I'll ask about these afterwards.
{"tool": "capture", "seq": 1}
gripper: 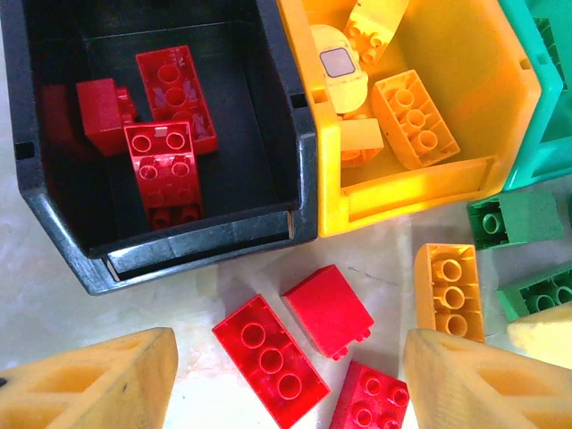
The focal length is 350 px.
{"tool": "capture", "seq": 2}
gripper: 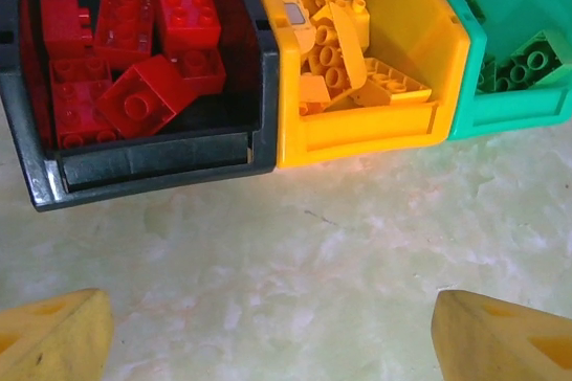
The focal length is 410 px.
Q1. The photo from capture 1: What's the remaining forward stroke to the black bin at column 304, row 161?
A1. 8.4 centimetres along the approach axis.

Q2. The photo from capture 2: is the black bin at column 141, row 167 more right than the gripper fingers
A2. no

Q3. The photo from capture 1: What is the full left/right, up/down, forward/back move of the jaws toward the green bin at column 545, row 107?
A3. It needs 13.4 centimetres right, 3.2 centimetres up and 12.2 centimetres forward.

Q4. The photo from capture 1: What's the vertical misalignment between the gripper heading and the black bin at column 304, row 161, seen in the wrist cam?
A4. Estimate: 1.5 centimetres up.

